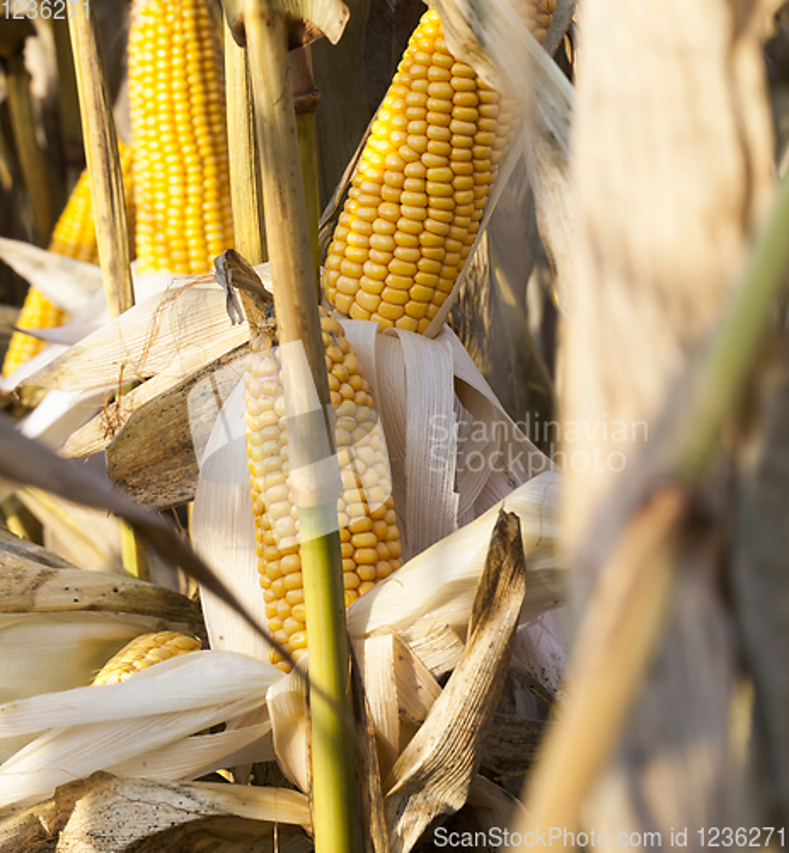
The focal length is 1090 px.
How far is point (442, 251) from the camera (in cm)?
40.4
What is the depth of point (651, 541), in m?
0.191
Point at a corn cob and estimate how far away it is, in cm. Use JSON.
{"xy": [355, 471], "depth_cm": 35.4}
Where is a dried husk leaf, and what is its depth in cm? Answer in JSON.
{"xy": [149, 342], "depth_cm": 43.8}
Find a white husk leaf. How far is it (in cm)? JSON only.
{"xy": [227, 533], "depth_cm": 38.7}
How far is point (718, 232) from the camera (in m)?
0.211
